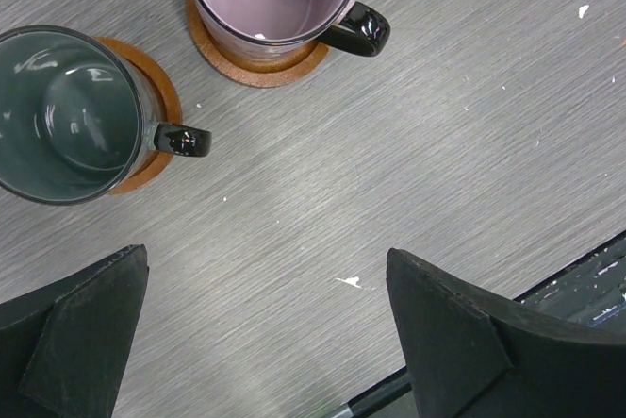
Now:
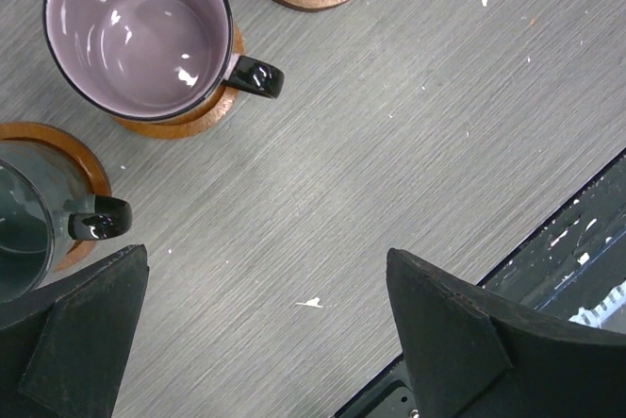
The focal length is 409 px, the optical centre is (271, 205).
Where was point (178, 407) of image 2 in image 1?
[197, 360]
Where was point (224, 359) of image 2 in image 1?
[253, 321]
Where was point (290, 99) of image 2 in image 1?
[373, 72]
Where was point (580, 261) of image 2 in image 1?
[624, 296]
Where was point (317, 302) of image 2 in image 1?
[356, 281]
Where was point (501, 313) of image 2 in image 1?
on the gripper
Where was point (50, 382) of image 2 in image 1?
on the gripper
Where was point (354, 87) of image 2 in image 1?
[436, 72]
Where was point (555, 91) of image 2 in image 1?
out of view
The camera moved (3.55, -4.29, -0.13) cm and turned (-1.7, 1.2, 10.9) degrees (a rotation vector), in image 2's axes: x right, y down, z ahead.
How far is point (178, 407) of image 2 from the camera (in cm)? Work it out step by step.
In image 1: (197, 360)
Lens distortion: small
Without the rotation = (197, 360) rotated by (1.7, -1.2, -10.9) degrees = (218, 359)
Parallax in y = 359 − 407 = -48 px
Pixels from centre = 359 − 205 = 154 px
Depth = (focal length × move down − pixels from centre × move ahead) ÷ parallax = (409 × (-4.29) − 154 × (-0.13)) ÷ (-48) = (-1754.61 − (-20.02)) ÷ (-48) = -1734.59 ÷ (-48) = 36.1 cm
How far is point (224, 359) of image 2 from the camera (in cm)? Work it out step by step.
In image 1: (253, 321)
Lens distortion: small
Without the rotation = (253, 321) rotated by (1.7, -1.2, -10.9) degrees = (266, 310)
Parallax in y = 310 − 359 = -49 px
Pixels from centre = 310 − 205 = 105 px
Depth = (focal length × move down − pixels from centre × move ahead) ÷ parallax = (409 × (-4.29) − 105 × (-0.13)) ÷ (-49) = (-1754.61 − (-13.65)) ÷ (-49) = -1740.96 ÷ (-49) = 35.5 cm
